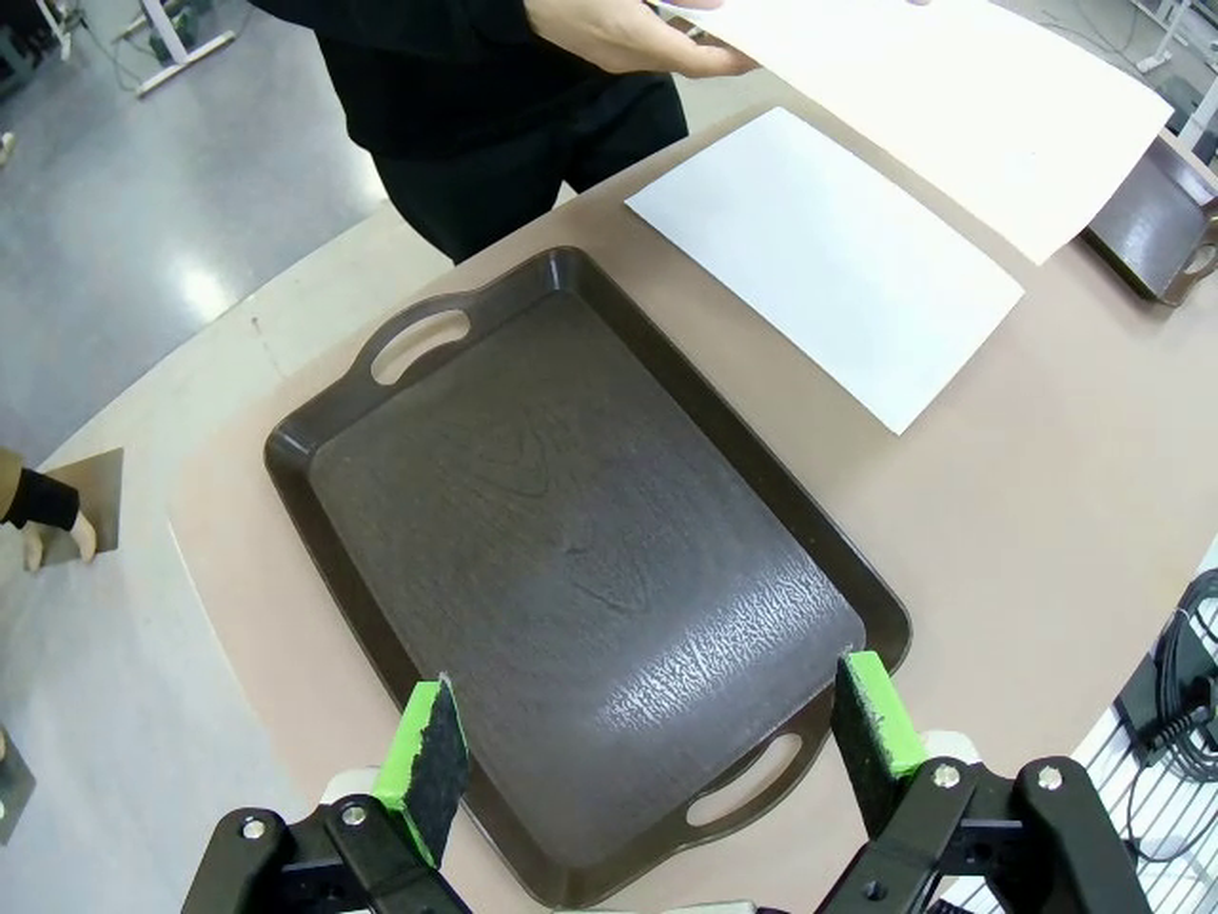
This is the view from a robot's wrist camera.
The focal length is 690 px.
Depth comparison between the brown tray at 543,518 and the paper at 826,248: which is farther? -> The paper
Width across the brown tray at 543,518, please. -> 29.0 centimetres
